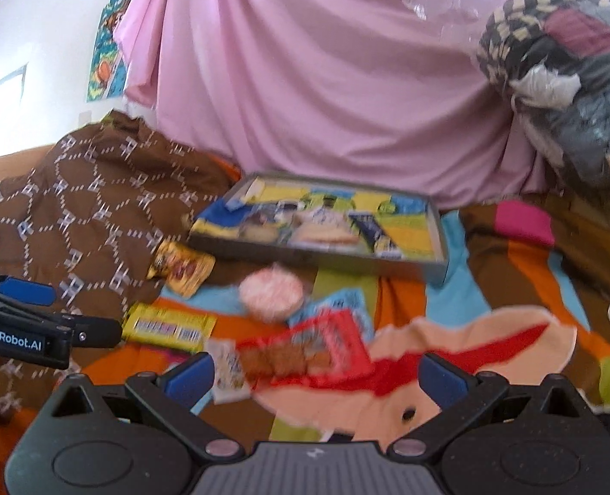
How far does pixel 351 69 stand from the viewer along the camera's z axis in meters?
0.58

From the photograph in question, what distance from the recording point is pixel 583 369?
17.5 centimetres

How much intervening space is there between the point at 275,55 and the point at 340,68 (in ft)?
0.45

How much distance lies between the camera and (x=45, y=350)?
0.391ft

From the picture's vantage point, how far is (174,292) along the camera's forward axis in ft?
1.25

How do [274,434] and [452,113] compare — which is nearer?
[274,434]

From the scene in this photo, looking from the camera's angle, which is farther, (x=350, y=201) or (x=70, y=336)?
(x=350, y=201)

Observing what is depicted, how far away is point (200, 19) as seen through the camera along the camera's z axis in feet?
1.80

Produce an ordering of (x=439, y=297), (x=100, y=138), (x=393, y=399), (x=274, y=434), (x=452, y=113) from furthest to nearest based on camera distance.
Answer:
1. (x=452, y=113)
2. (x=100, y=138)
3. (x=439, y=297)
4. (x=393, y=399)
5. (x=274, y=434)

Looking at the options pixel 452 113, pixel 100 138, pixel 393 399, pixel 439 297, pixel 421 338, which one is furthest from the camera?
pixel 452 113

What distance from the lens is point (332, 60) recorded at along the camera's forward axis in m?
0.58

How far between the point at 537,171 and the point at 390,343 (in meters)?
0.50

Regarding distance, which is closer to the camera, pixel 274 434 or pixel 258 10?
pixel 274 434

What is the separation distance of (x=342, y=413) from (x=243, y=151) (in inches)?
20.90

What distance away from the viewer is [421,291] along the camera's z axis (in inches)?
14.60

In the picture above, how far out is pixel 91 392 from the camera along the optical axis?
0.07 meters

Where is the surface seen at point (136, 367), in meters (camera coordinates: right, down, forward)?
(-0.173, 0.118, 0.276)

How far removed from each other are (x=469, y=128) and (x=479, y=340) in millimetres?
464

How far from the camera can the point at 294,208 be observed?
567 mm

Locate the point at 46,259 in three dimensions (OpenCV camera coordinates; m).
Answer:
(-0.360, 0.006, 0.338)

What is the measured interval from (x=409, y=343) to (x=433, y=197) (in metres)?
0.35

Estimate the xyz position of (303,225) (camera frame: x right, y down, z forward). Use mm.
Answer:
(-2, -30, 433)

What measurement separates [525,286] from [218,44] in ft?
2.29
